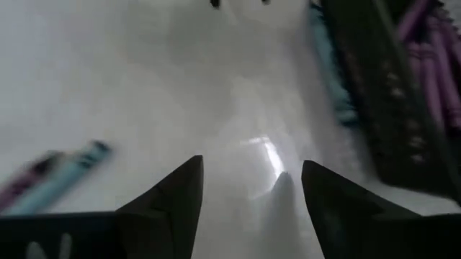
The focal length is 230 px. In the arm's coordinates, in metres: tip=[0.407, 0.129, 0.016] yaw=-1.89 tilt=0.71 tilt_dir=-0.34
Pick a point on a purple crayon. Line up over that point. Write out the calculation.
Purple crayon: pixel (447, 86)
Spot straight below the gripper: (251, 175)
Error right in the picture ≈ 0.117 m
Error up in the picture ≈ 0.051 m
Picture right, in the arm's axes = (cos(yaw), sin(yaw)) = (cos(-1.89), sin(-1.89)) = (-0.314, -0.949)
Picture up, in the arm's axes = (-sin(yaw), cos(yaw)) = (0.949, -0.314)
Move = error right · picture right + error up · picture up = 0.117 · (-0.314, -0.949) + 0.051 · (0.949, -0.314) = (0.012, -0.127) m
New position = tip + move = (0.407, 0.129) + (0.012, -0.127) = (0.419, 0.002) m
Length of the move = √(0.012² + (-0.127)²) = 0.128 m
Lined up to begin with (within 0.02 m)? 0.128 ≥ 0.02, so no
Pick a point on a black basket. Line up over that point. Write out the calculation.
Black basket: pixel (413, 160)
Spot straight below the gripper: (251, 175)
Error right in the picture ≈ 0.070 m
Error up in the picture ≈ 0.002 m
Picture right, in the arm's axes = (cos(yaw), sin(yaw)) = (cos(-1.89), sin(-1.89)) = (-0.314, -0.949)
Picture up, in the arm's axes = (-sin(yaw), cos(yaw)) = (0.949, -0.314)
Move = error right · picture right + error up · picture up = 0.070 · (-0.314, -0.949) + 0.002 · (0.949, -0.314) = (-0.020, -0.067) m
New position = tip + move = (0.407, 0.129) + (-0.020, -0.067) = (0.387, 0.062) m
Length of the move = √((-0.020)² + (-0.067)²) = 0.070 m
Lined up to begin with (within 0.02 m)? 0.070 ≥ 0.02, so no
